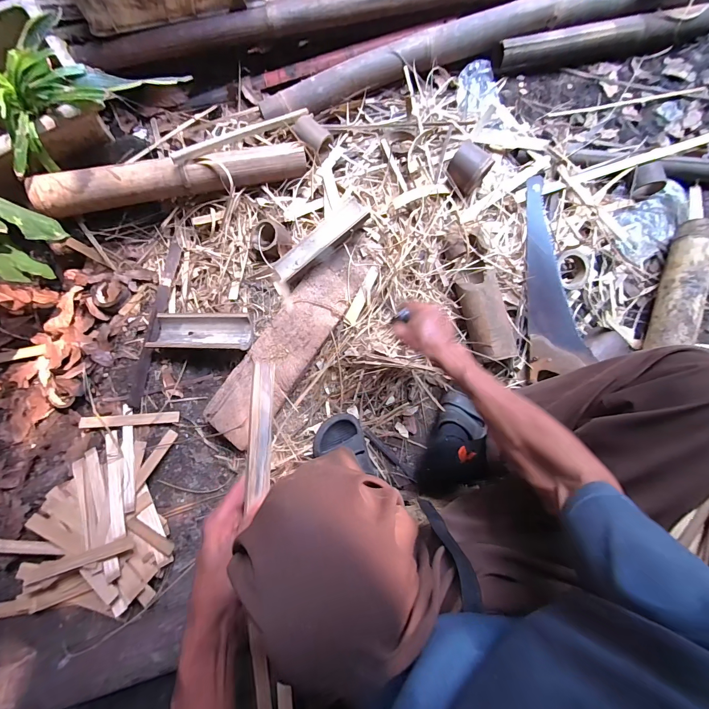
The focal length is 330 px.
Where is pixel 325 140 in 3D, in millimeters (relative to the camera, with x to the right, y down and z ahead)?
(-69, -512, 786)

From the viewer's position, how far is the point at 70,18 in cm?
72.2

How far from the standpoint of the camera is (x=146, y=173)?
2.312 feet

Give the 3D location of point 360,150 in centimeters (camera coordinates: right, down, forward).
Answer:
(1.6, -50.2, 81.1)

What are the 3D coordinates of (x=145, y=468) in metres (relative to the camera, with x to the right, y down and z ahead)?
(-0.441, 0.241, 0.693)

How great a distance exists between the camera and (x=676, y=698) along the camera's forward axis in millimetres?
162

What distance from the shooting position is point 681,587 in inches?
8.27

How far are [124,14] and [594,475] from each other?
1188 millimetres

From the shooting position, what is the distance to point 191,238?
792mm

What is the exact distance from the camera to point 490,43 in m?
0.80

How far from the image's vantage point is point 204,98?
862 millimetres

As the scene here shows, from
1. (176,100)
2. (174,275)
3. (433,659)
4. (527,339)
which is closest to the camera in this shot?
(433,659)

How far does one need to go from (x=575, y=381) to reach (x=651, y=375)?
0.09 meters

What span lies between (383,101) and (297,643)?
104.1cm

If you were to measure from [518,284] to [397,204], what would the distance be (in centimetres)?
31.8

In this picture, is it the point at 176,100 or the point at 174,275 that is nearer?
the point at 174,275

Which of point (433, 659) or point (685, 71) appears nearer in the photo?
point (433, 659)

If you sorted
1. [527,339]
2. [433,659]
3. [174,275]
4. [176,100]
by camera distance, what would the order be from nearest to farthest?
[433,659] < [527,339] < [174,275] < [176,100]

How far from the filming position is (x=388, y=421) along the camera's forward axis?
713 mm

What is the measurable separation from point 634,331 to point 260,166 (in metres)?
0.91

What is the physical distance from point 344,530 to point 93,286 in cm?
90.6

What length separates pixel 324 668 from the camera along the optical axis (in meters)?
0.17
